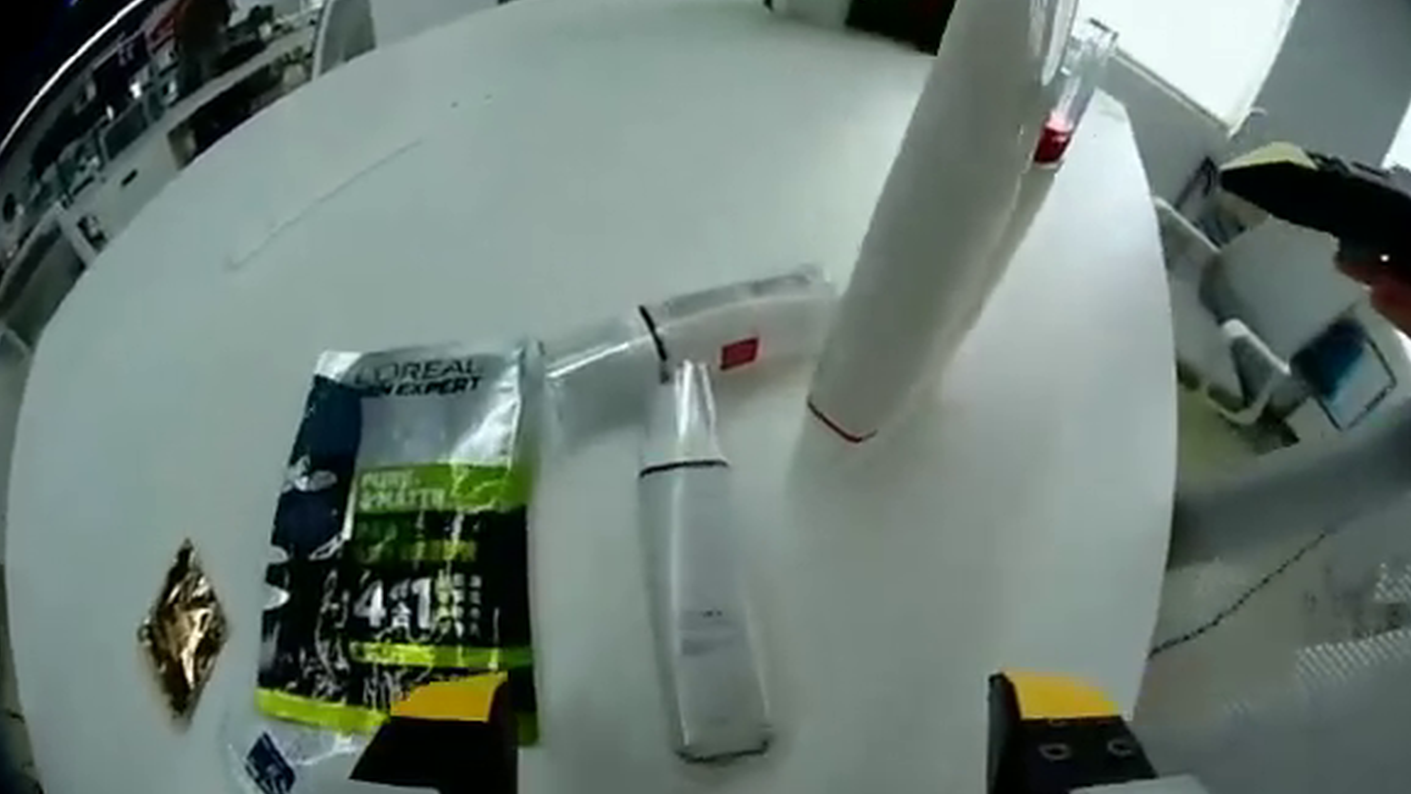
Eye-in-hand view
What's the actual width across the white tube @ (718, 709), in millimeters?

26

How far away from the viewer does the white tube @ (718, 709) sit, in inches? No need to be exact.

5

